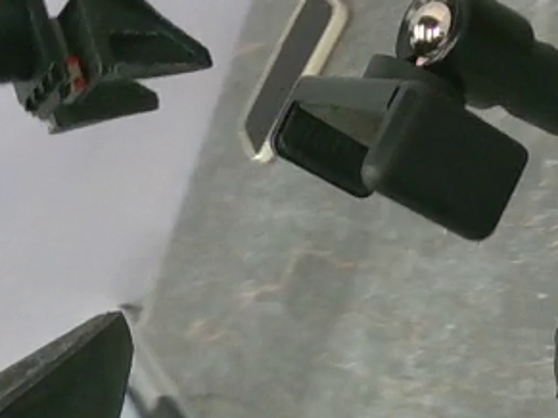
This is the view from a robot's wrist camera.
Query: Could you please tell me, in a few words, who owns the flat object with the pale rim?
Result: Can't tell from the photo.
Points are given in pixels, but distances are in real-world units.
Query: What's the length of the vector from the spot at column 426, row 194 to the spot at column 346, row 348? Roughly is fine.
Result: Approx. 13 in
Query: Distance of the empty cradle at pixel column 403, row 150 from the lens? Roughly is fine.
Result: Approx. 6 in
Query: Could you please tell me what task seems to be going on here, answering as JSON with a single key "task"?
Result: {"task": "possibly placing a phone-like object into a black holder"}
Query: Estimate how far from the lens the spot at column 526, row 259 is. Roughly is fine.
Result: Approx. 15 in
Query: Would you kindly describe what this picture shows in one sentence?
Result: A black, open holder on a jointed mount and a flat, dark-faced object with a pale rim are seen over a mottled grey surface, with dark gripper parts at the left and a pale area beside them.
